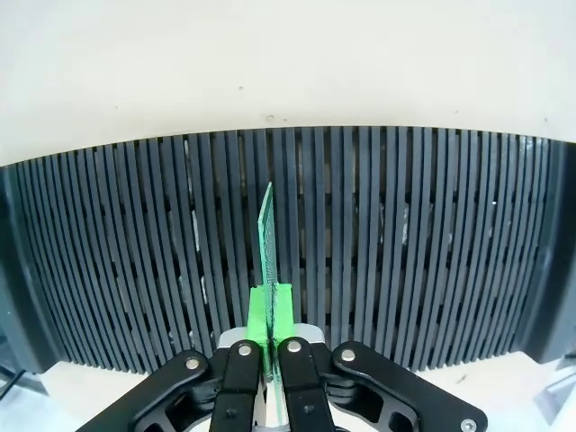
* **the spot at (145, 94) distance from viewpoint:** 184 millimeters
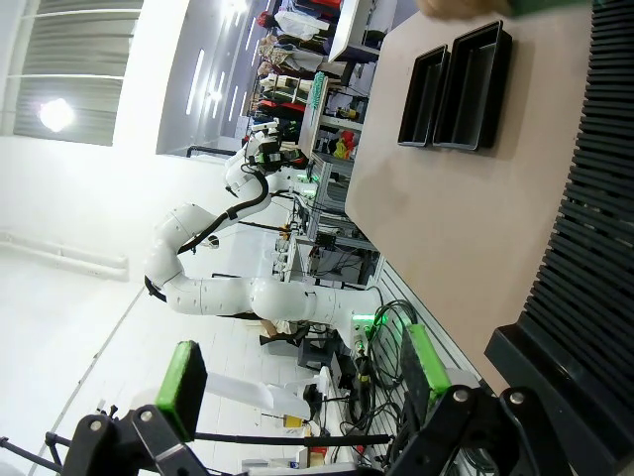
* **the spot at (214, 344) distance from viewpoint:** 3811 millimeters
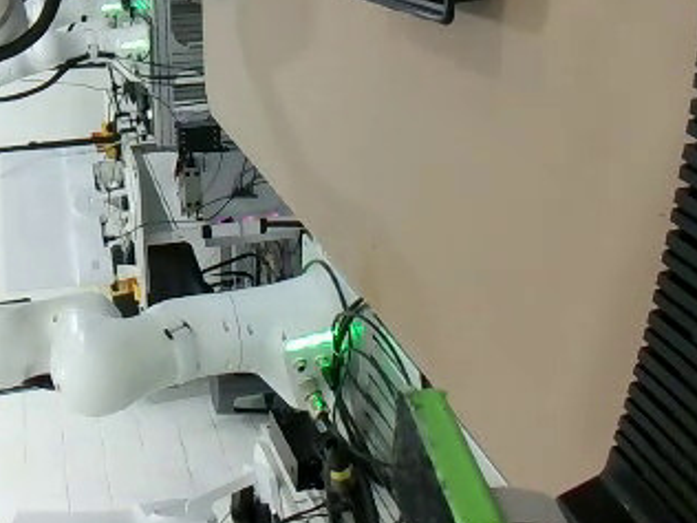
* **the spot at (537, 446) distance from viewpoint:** 405 millimeters
